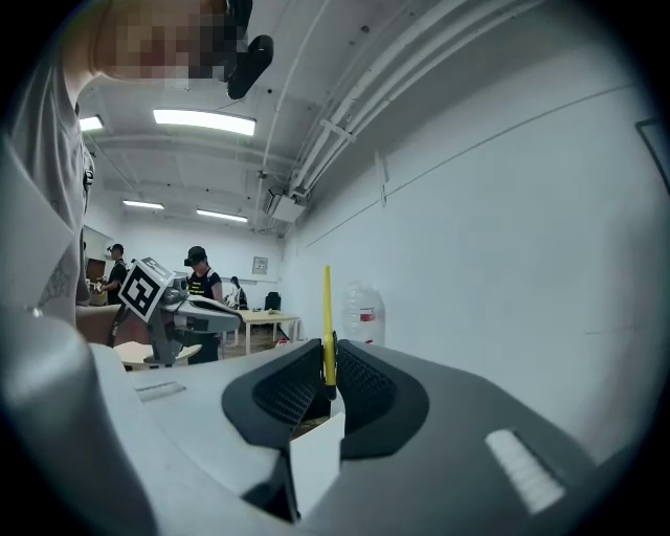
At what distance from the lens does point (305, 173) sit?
191.7cm

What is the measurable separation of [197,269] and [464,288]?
1944 millimetres

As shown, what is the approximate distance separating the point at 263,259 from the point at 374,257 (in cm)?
430.4

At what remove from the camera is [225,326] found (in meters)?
0.219

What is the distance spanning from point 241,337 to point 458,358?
4160 millimetres

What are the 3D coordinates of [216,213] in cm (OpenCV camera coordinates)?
(-270.5, -118.6, 307.8)

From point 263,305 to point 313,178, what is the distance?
4.159 m

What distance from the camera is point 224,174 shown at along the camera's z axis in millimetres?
2587

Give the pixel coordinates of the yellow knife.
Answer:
(327, 324)

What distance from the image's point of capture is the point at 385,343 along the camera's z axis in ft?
3.818

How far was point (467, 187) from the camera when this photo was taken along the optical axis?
724 millimetres

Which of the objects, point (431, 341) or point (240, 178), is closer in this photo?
point (431, 341)

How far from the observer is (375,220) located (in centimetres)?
145.1

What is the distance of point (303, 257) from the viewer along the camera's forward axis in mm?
3219

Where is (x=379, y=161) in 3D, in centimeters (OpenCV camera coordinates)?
(47.1, -105.6, 143.1)

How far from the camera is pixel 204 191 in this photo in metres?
2.981

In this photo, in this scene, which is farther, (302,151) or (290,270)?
(290,270)

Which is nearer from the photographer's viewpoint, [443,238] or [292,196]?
[443,238]
